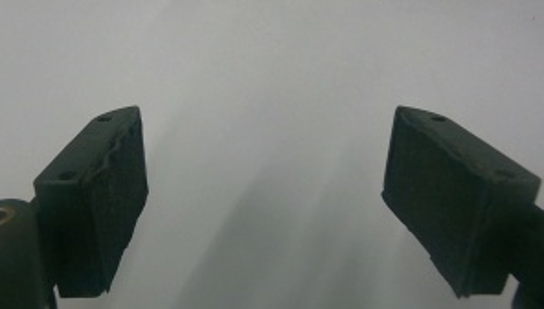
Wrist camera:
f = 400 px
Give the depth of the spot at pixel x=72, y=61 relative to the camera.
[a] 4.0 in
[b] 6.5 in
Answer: [b] 6.5 in
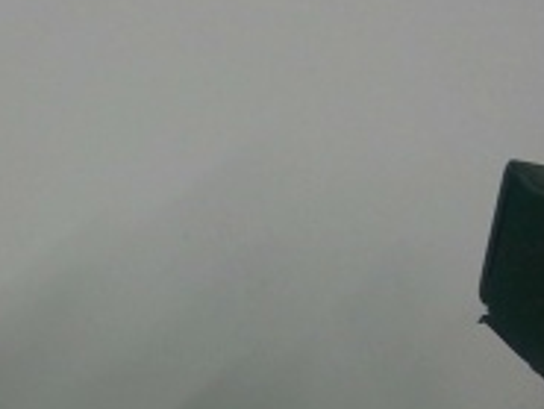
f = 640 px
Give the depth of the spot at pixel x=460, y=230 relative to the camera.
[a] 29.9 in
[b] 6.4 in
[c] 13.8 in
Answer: [b] 6.4 in
